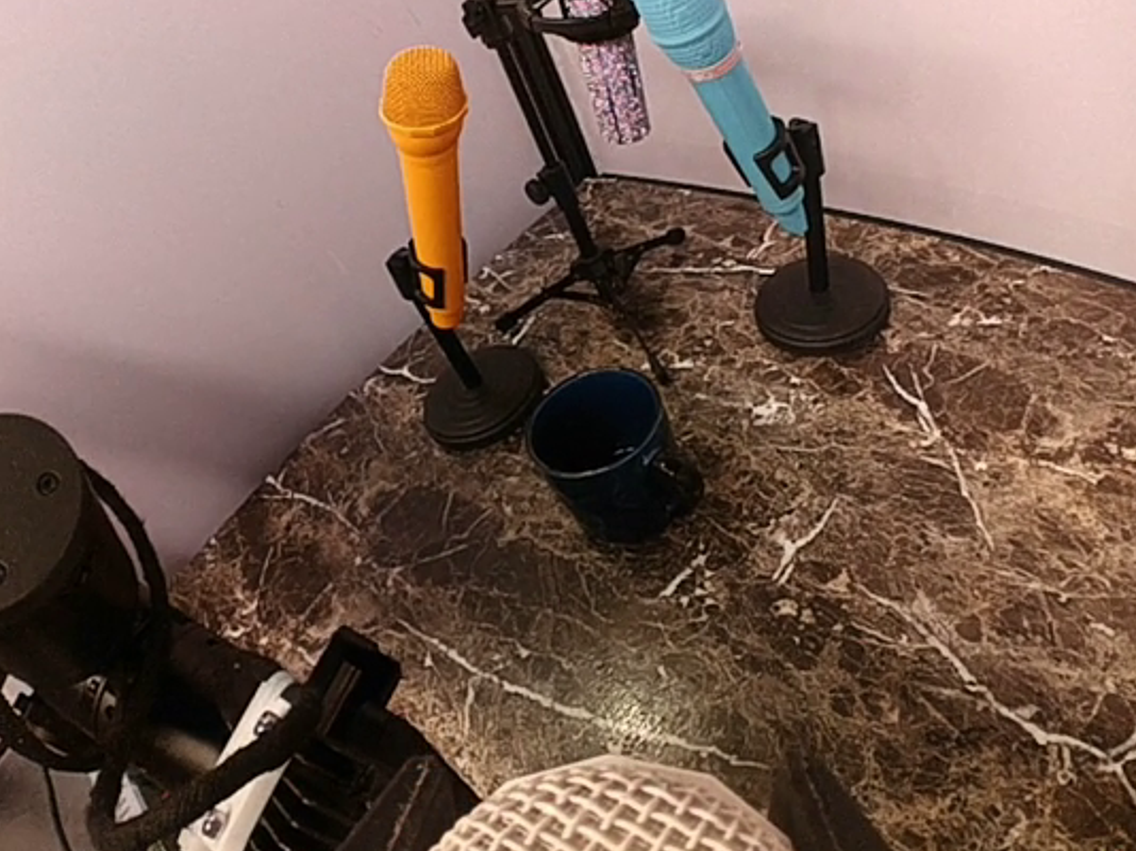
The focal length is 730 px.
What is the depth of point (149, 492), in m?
0.62
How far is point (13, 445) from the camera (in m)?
0.14
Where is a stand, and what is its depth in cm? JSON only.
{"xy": [490, 390], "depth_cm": 61.3}
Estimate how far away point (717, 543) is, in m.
0.46
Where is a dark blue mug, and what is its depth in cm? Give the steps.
Pixel: (598, 435)
Edges: (572, 380), (651, 538)
Size in pixels = √((651 - 572)² + (538 - 380)²) = 177 px
True size ≈ 11.6 cm
Depth = focal length · true size / size in pixels = 730 · 11.6 / 177 = 47.8 cm
